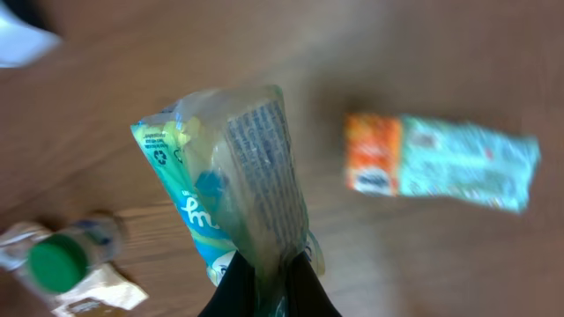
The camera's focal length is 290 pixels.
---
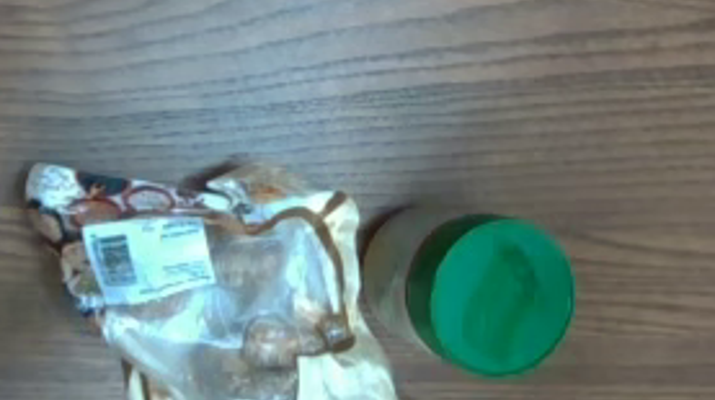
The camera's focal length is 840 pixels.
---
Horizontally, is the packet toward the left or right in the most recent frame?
Left.
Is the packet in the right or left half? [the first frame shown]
Right.
